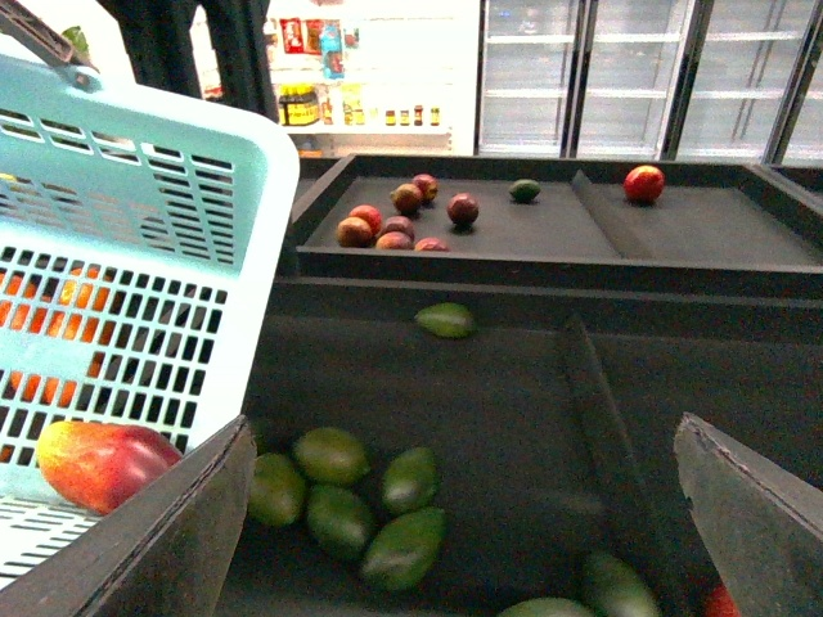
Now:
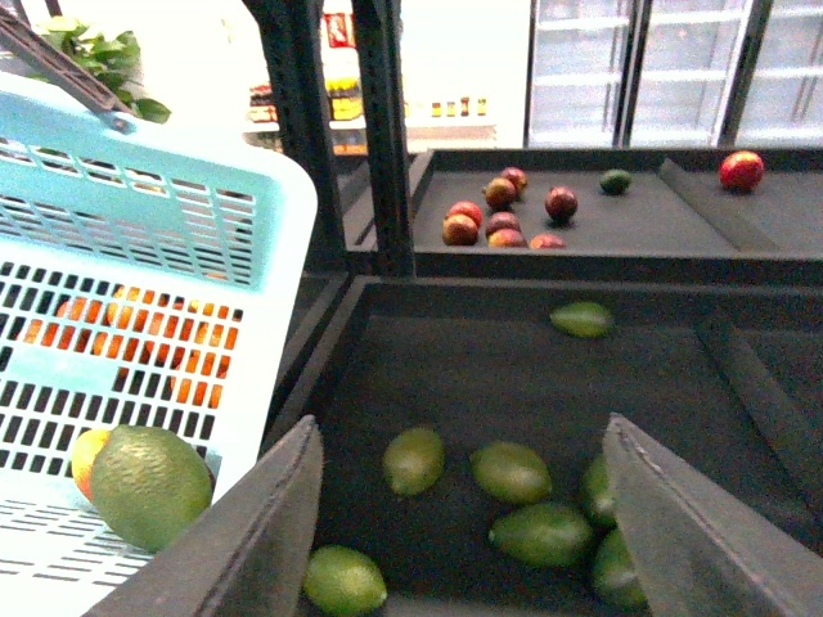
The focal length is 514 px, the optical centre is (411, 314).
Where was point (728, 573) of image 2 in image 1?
on the gripper
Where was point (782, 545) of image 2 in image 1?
on the gripper
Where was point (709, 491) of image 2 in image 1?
on the gripper
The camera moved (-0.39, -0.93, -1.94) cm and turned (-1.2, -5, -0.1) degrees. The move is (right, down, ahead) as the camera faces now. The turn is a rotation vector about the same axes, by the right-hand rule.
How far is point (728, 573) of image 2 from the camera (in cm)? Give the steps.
Same point in image 1: it moves with the camera, so can't triangulate
Depth ≈ 6.6 cm
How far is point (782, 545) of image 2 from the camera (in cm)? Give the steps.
Same point in image 1: it moves with the camera, so can't triangulate
Depth ≈ 6.5 cm
